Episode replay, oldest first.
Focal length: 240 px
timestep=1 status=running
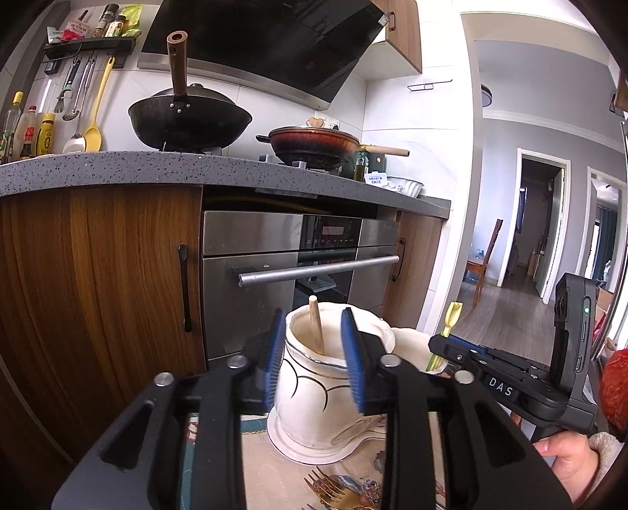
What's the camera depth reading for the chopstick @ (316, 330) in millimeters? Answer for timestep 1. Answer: 173 mm
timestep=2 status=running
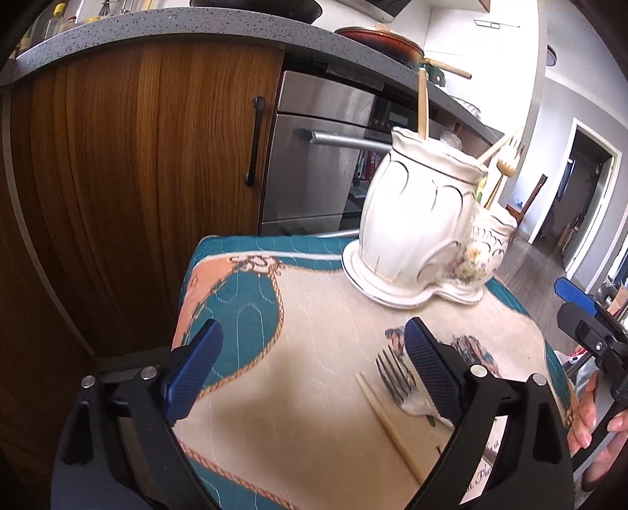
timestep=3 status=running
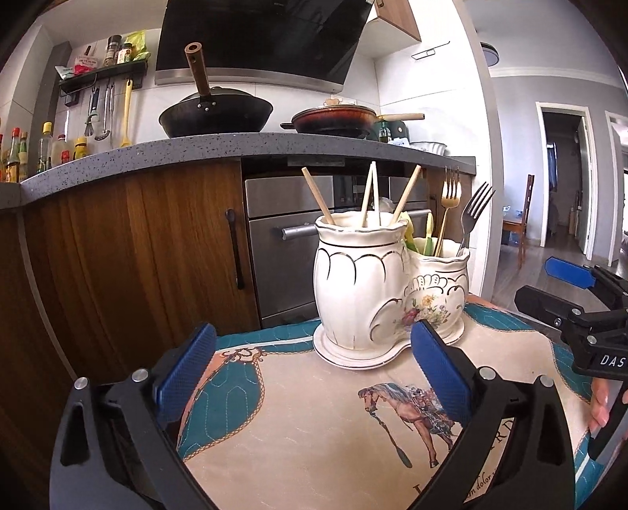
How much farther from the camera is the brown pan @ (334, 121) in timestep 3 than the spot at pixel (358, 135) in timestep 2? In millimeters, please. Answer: 281 mm
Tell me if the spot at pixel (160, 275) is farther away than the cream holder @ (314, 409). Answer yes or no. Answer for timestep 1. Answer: yes
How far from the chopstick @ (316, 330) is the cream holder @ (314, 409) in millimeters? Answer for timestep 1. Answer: 59 mm
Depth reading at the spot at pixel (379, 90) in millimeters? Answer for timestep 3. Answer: 1219 mm
